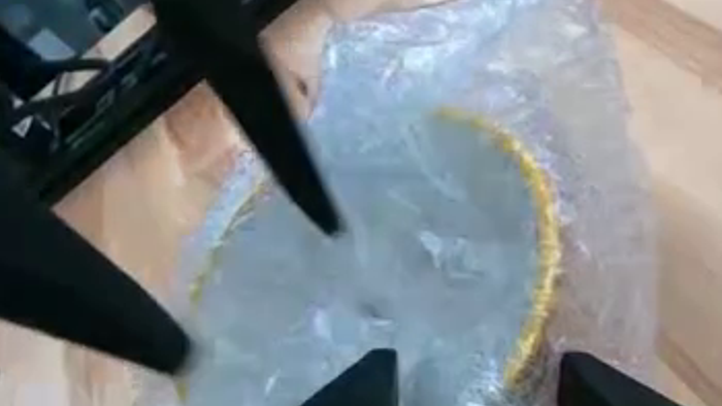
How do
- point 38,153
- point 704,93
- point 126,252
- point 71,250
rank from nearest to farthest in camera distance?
point 71,250, point 704,93, point 126,252, point 38,153

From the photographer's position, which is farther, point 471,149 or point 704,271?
point 704,271

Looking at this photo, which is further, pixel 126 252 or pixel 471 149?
pixel 126 252

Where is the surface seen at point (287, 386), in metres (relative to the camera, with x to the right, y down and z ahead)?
(-0.014, 0.035, 0.128)

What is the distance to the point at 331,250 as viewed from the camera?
14.1cm

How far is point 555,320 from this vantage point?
0.345 ft

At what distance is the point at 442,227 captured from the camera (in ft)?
0.423

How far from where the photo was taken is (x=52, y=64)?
20.29 inches

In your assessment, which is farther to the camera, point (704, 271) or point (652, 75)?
point (652, 75)

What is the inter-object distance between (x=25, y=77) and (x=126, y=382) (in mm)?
267

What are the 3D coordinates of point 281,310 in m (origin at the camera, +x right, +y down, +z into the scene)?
(-0.016, 0.023, 0.140)

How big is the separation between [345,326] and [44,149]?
0.394m

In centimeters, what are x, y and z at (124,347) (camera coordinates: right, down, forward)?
(-4.3, 2.7, 12.5)

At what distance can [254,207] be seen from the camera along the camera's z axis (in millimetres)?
158

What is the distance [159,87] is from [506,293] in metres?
0.382

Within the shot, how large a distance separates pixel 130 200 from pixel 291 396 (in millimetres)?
314

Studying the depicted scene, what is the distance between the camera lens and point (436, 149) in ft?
0.446

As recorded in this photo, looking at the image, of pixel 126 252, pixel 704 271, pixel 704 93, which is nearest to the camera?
pixel 704 271

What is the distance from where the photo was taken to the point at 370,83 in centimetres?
15.2

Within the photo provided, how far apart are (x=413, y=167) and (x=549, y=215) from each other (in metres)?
0.034

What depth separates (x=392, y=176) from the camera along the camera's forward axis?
0.459 feet

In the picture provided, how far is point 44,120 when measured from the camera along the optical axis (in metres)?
0.471
